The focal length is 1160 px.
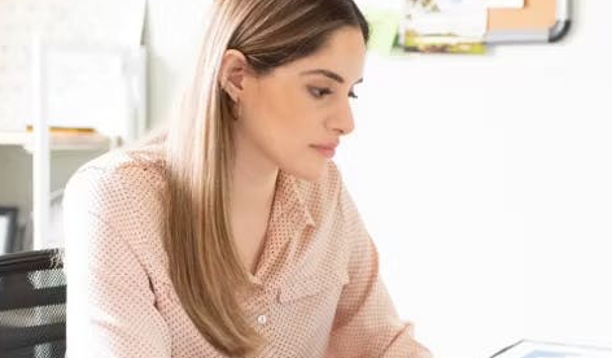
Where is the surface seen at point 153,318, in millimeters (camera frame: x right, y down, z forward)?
(-166, 152, 1263)

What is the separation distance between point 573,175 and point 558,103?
0.13 m

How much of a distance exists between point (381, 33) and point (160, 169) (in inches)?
36.1

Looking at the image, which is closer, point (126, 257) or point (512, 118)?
point (126, 257)

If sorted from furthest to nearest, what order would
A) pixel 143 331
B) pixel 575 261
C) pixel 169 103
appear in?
pixel 169 103 → pixel 575 261 → pixel 143 331

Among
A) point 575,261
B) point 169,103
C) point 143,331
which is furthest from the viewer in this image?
point 169,103

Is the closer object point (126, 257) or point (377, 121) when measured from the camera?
point (126, 257)

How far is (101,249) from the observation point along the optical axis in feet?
4.19

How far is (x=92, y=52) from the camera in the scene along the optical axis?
7.88ft

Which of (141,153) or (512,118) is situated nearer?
(141,153)

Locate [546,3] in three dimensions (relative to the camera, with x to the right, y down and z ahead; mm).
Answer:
(423, -309, 2042)

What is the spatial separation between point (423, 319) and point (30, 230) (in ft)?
2.82

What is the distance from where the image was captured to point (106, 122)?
248 centimetres

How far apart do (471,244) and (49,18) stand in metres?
1.10

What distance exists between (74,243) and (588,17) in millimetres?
1092

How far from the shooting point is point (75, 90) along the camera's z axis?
2.51 metres

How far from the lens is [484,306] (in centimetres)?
216

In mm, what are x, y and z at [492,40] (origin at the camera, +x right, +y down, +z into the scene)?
(336, -250, 2099)

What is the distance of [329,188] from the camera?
160 cm

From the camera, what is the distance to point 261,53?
1391 millimetres

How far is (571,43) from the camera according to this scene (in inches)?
80.1

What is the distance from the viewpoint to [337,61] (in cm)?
141

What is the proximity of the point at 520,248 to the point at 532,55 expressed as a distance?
35cm
